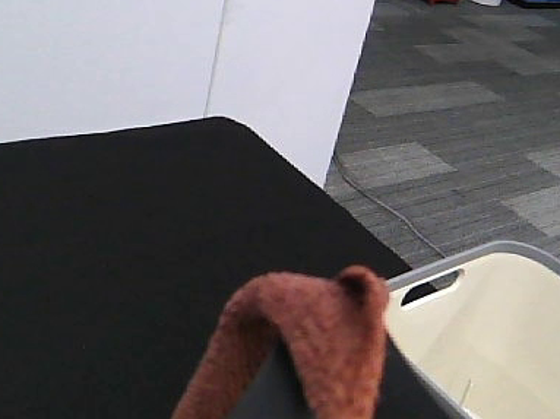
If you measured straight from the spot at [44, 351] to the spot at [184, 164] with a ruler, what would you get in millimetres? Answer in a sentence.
They're about 441 millimetres apart.
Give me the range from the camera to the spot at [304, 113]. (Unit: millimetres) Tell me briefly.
Close to 1504 millimetres.
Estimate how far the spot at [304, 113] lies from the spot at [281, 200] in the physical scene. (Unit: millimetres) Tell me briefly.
Close to 450 millimetres.
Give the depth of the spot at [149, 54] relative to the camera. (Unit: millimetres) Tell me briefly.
About 1177 millimetres.
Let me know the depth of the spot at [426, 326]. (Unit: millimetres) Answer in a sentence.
I'd estimate 683 millimetres.
